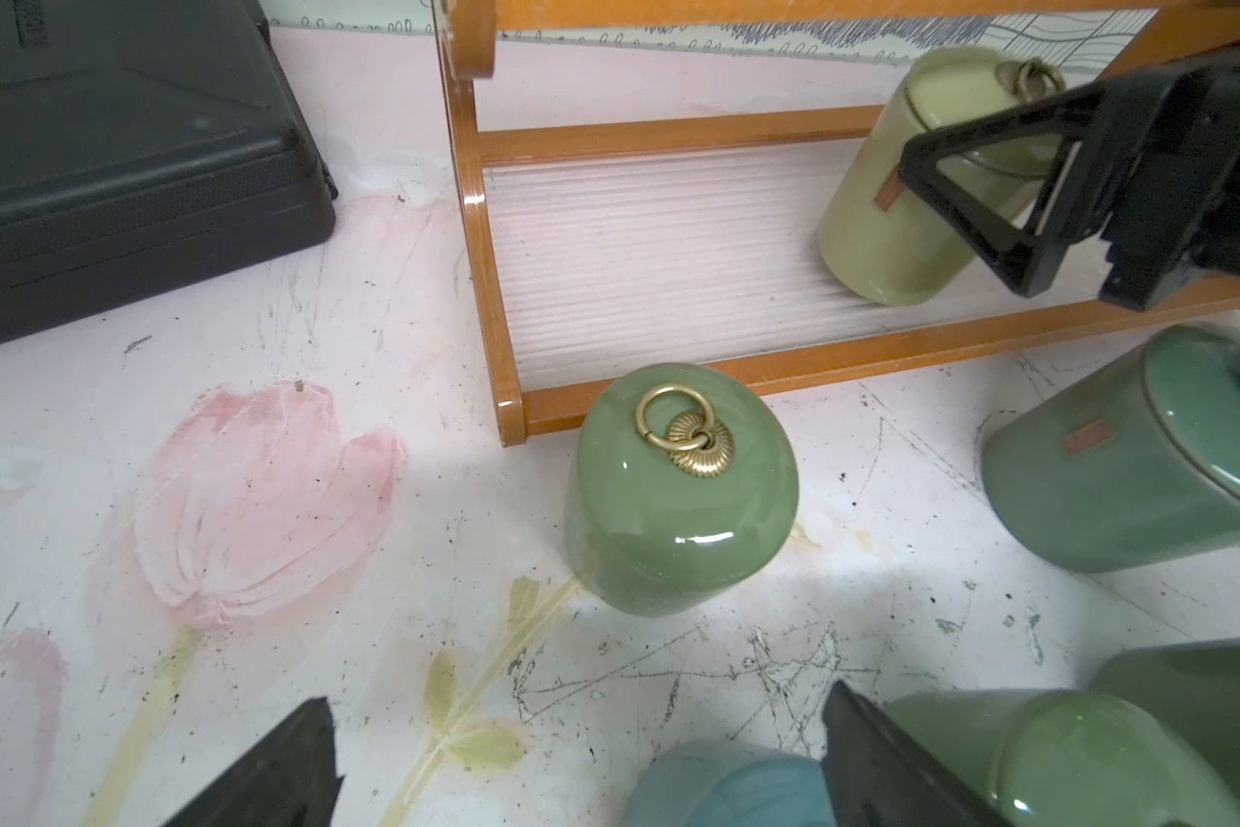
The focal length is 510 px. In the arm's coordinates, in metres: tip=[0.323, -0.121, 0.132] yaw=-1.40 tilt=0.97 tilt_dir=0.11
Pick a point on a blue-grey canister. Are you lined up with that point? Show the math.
Blue-grey canister: pixel (724, 821)
Where the gripper would land if lowered straight down: (555, 731)
Offset right in the image ~ 0.038 m
Offset up in the image ~ -0.019 m
Image right, in the arm's axes = (cos(yaw), sin(yaw)) = (cos(-1.40), sin(-1.40)) = (0.170, -0.985)
Image up, in the arm's axes = (-sin(yaw), cos(yaw)) = (0.985, 0.170)
Move = offset right * image right + offset up * image up = 0.038 * (0.170, -0.985) + (-0.019) * (0.985, 0.170) = (-0.012, -0.041) m
New position = tip + move = (0.323, -0.121) + (-0.012, -0.041) = (0.311, -0.162) m
Distance to move = sqrt((-0.012)**2 + (-0.041)**2) = 0.043 m
Lined up (within 0.02 m)? 0.043 >= 0.02, so no
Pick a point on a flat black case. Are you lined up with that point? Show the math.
Flat black case: pixel (65, 155)
Where the gripper would land if lowered straight down: (555, 731)
Offset right in the image ~ -0.213 m
Offset up in the image ~ 0.198 m
Image right, in the arm's axes = (cos(yaw), sin(yaw)) = (cos(-1.40), sin(-1.40)) = (0.170, -0.985)
Image up, in the arm's axes = (-sin(yaw), cos(yaw)) = (0.985, 0.170)
Move = offset right * image right + offset up * image up = -0.213 * (0.170, -0.985) + 0.198 * (0.985, 0.170) = (0.159, 0.243) m
New position = tip + move = (0.323, -0.121) + (0.159, 0.243) = (0.482, 0.122) m
Distance to move = sqrt(0.159**2 + 0.243**2) = 0.290 m
Lined up (within 0.02 m)? 0.290 >= 0.02, so no
